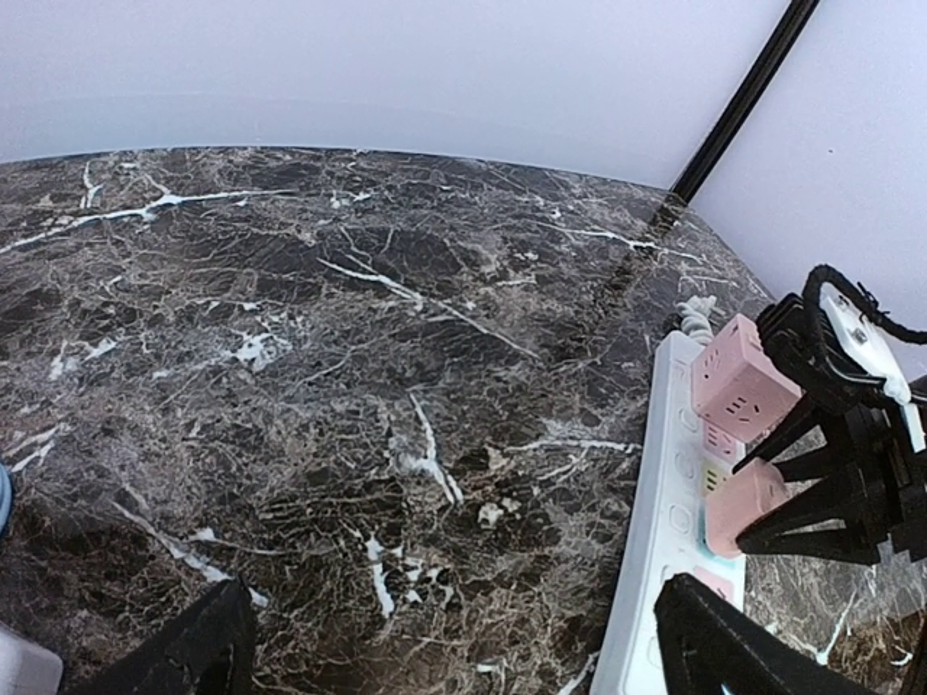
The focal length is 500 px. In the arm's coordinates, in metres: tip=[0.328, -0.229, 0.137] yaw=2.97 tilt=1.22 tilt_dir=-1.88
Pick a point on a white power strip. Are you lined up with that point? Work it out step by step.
White power strip: at (681, 469)
Where the gripper would land if lowered vertically: (356, 674)
Error right in the image ≈ 0.185 m
Error up in the image ≈ 0.118 m
Image right, in the arm's axes = (cos(yaw), sin(yaw)) = (cos(2.97), sin(2.97)) = (-0.985, 0.171)
Image up, in the arm's axes = (-sin(yaw), cos(yaw)) = (-0.171, -0.985)
Move = error right × image right + error up × image up = 0.185 × (-0.985, 0.171) + 0.118 × (-0.171, -0.985) = (-0.202, -0.085) m
Target = tip + move = (0.328, -0.229) + (-0.202, -0.085) = (0.126, -0.314) m
Distance to move = √((-0.202)² + (-0.085)²) = 0.219 m
Lined up (within 0.02 m)? 0.219 ≥ 0.02, so no
